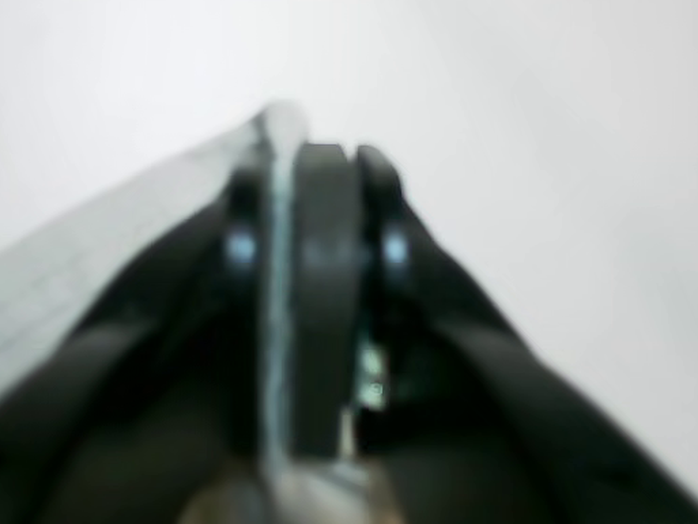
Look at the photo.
| the surface at column 519, row 310 z-depth | 20.6 cm |
| depth to the surface at column 583, row 140 | 20.9 cm |
| the surface at column 37, row 481 depth | 6.1 cm |
